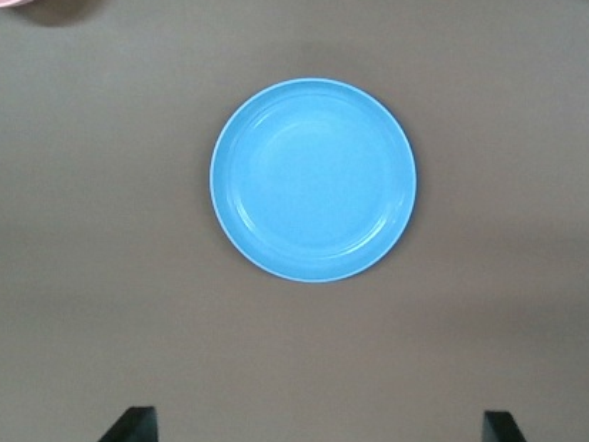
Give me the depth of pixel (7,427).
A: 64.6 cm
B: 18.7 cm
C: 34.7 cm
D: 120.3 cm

A

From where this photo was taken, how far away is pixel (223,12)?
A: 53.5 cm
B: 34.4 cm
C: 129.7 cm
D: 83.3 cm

A

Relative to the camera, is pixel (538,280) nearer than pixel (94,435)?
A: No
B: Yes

B

